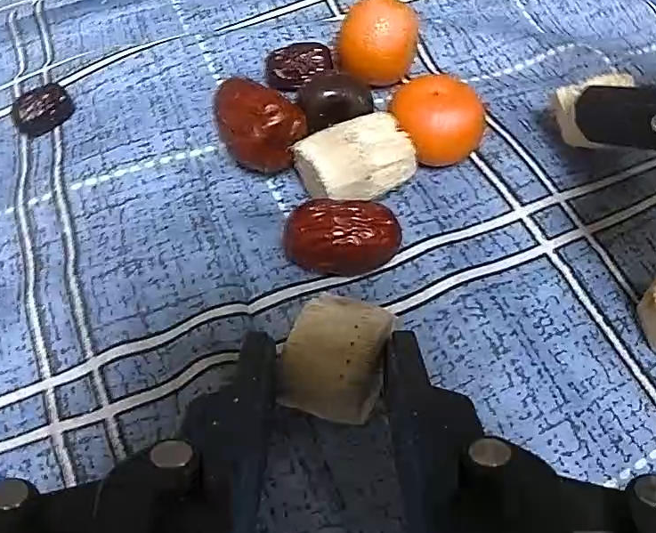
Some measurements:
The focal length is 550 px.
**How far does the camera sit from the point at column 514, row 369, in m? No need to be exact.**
about 0.14 metres

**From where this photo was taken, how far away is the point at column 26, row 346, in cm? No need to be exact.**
about 14 centimetres

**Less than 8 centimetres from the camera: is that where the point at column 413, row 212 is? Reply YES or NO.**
NO

